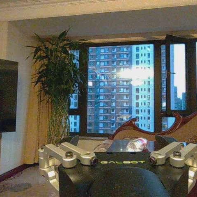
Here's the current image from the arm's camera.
In this image, point x=145, y=76 is behind the bottle at x=136, y=144 by roughly 1.73 m.
The distance between the lens and point x=24, y=170 is 2.30 m.
Seen from the camera, the tall potted plant at x=57, y=90 lies at a depth of 1.96 m.
The estimated depth of point x=113, y=23 from the camera is 1.99 m.
